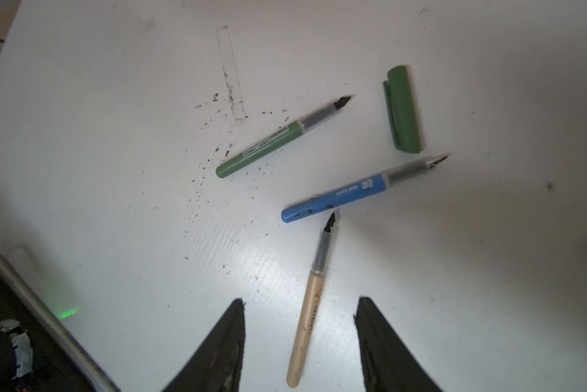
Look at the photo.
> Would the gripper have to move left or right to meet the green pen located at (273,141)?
left
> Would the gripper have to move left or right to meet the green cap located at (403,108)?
right
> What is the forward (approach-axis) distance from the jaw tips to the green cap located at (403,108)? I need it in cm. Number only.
10.0
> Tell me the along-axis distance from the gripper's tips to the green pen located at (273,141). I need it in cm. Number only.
11.3
